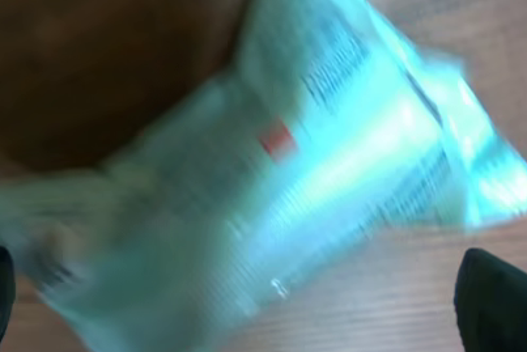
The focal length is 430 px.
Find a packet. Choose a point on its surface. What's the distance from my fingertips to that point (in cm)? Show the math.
Where the fingertips would meet: pixel (226, 272), depth ~ 9.5 cm
Packet: pixel (334, 144), depth ~ 9.4 cm
Forward = object depth - fingertip depth = 9.4 - 9.5 = -0.1 cm
Right of the fingertips ~ 2.4 cm
Down from the fingertips ~ -2.9 cm
Distance = sqrt(forward**2 + right**2 + down**2) = sqrt((-0.1)**2 + 2.4**2 + (-2.9)**2) = 3.8 cm
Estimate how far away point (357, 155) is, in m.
0.094
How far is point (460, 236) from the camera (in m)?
0.133
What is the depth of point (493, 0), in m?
0.110
